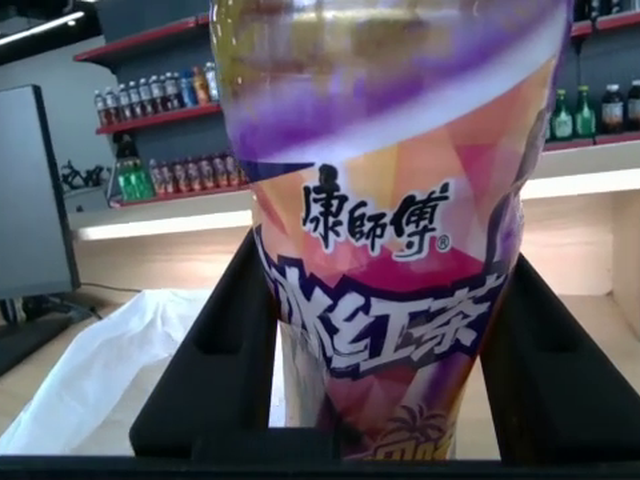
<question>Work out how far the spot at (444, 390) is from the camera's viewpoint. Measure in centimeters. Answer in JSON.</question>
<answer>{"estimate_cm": 9.1}</answer>
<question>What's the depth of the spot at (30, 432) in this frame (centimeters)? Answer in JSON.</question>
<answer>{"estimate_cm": 39.7}</answer>
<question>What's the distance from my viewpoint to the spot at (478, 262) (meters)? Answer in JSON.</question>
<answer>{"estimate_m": 0.075}</answer>
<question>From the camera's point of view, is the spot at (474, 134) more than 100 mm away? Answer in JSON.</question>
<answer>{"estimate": false}</answer>
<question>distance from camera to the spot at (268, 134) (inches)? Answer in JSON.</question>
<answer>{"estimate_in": 2.7}</answer>
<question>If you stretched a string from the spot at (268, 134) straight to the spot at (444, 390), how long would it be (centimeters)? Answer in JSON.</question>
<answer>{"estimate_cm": 6.3}</answer>
